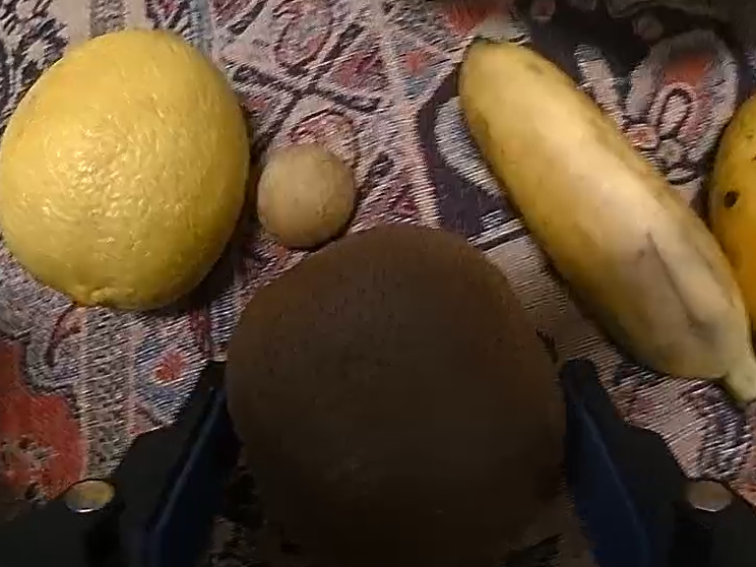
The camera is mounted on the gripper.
Sweeping a ruler's edge top-to-bottom across the picture, which object does it meet first, the yellow banana at <616, 230> or the kiwi at <395, 399>?
A) the kiwi
B) the yellow banana
Answer: B) the yellow banana
For a loop over y counting down from height-1 in top-left-origin pixel coordinates, which is reached first, the yellow banana at <616, 230> or the kiwi at <395, 399>?
A) the kiwi
B) the yellow banana
Answer: A) the kiwi
